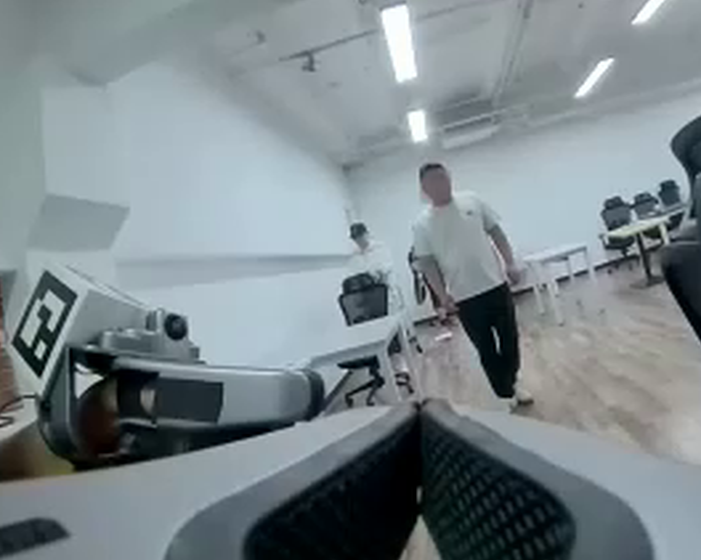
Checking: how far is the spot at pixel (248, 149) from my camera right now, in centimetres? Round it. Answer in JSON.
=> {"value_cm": 311}
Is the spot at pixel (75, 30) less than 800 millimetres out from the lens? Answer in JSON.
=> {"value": false}
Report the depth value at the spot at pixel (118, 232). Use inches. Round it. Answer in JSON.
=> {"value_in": 62}
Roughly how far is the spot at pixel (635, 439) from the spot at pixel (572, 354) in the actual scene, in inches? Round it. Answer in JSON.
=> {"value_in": 61}
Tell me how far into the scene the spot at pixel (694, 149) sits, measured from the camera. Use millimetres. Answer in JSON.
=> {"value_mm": 460}
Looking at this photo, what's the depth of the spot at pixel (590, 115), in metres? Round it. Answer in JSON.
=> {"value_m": 4.61}
